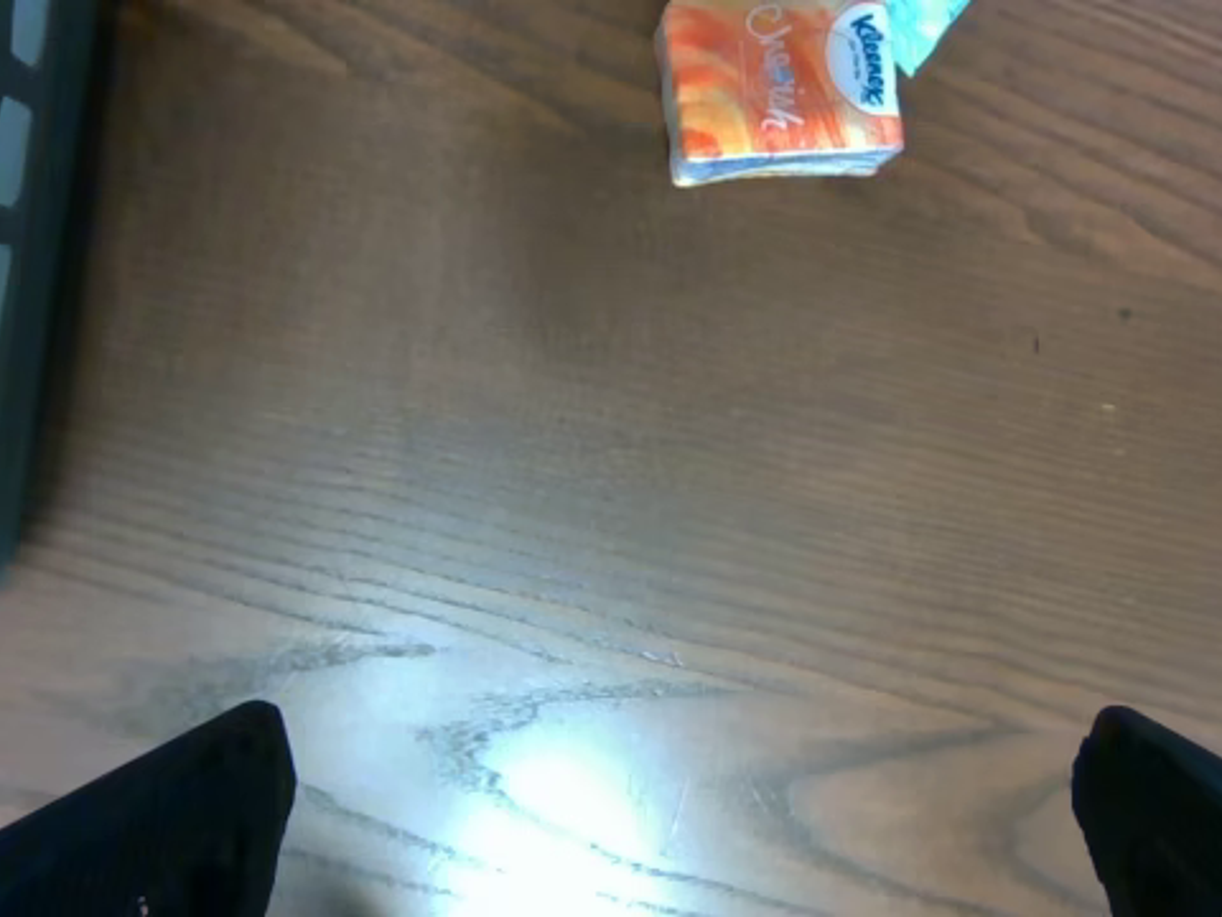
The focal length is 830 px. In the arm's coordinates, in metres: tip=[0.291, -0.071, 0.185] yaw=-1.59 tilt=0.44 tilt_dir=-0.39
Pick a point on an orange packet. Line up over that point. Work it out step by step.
Orange packet: pixel (777, 67)
Where the gripper would land: (579, 528)
Error right in the image: about 0.056 m
Error up in the image: about 0.145 m
Image right, in the arm's axes = (cos(yaw), sin(yaw)) = (cos(-1.59), sin(-1.59)) = (-0.019, -1.000)
Image up, in the arm's axes = (-sin(yaw), cos(yaw)) = (1.000, -0.019)
Move = error right * image right + error up * image up = 0.056 * (-0.019, -1.000) + 0.145 * (1.000, -0.019) = (0.144, -0.059) m
Target = tip + move = (0.291, -0.071) + (0.144, -0.059) = (0.435, -0.130) m
Length of the move = sqrt(0.144^2 + (-0.059)^2) = 0.156 m
Already lined up (within 0.02 m)? 0.156 >= 0.02, so no
